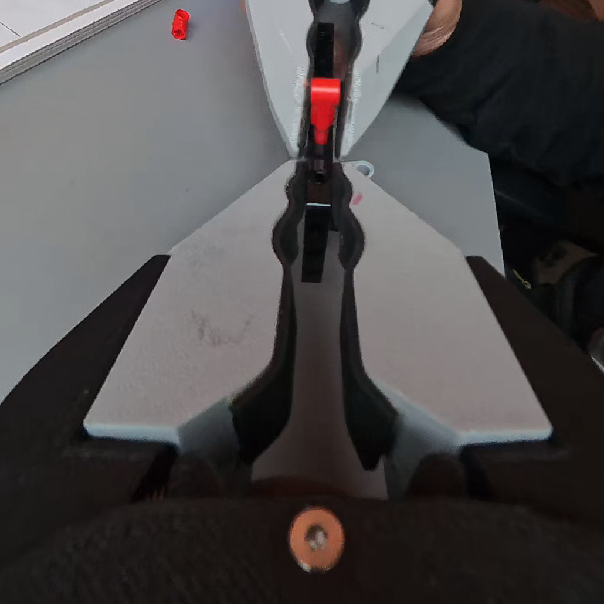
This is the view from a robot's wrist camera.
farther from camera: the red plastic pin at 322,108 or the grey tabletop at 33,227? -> The grey tabletop
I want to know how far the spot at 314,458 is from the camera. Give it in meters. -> 0.18 meters
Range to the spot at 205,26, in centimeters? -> 24 centimeters
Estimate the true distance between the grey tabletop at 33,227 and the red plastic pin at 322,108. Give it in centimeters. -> 11 centimeters
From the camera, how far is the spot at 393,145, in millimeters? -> 278 millimeters
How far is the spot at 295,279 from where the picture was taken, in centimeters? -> 20 centimeters
